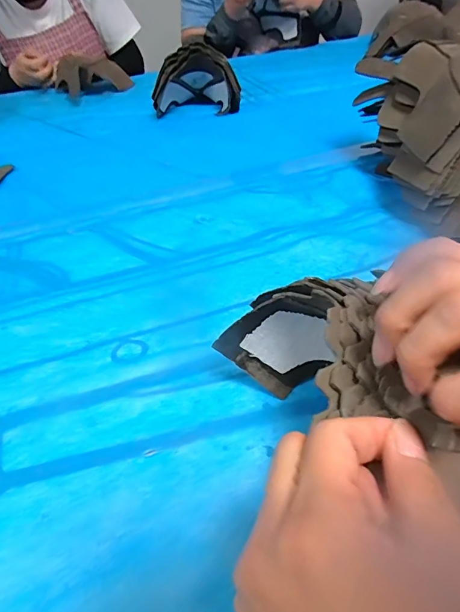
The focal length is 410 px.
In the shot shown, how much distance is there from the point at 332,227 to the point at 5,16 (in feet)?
3.25

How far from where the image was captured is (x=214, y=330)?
345 mm

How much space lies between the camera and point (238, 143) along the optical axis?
631mm

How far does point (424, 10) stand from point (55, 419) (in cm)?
95.0

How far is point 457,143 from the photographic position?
37.3 cm

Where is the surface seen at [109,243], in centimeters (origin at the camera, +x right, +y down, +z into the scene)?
(-13.5, -7.0, 45.3)

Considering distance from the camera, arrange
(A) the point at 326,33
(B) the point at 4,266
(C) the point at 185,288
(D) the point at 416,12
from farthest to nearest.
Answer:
(A) the point at 326,33 > (D) the point at 416,12 > (B) the point at 4,266 > (C) the point at 185,288

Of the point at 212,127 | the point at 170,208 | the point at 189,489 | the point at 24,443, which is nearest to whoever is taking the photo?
the point at 189,489

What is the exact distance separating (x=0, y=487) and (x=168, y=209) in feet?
1.12

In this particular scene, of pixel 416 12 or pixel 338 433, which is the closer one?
pixel 338 433

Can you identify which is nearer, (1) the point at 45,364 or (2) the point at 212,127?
(1) the point at 45,364

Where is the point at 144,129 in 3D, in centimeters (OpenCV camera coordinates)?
(-14.8, -30.5, 70.1)

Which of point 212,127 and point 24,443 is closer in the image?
point 24,443

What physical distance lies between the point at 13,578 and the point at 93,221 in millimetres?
372

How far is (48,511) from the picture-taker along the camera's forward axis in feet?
0.79

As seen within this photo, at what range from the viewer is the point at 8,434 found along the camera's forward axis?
279mm

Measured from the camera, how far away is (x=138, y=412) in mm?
288

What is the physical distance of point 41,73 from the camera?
87.7cm

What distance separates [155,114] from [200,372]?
1.919 feet

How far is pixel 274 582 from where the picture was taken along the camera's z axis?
0.12 m

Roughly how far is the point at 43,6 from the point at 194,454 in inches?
44.53

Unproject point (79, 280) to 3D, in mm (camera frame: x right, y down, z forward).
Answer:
(-152, -26, 410)

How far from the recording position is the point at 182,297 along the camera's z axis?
381 millimetres
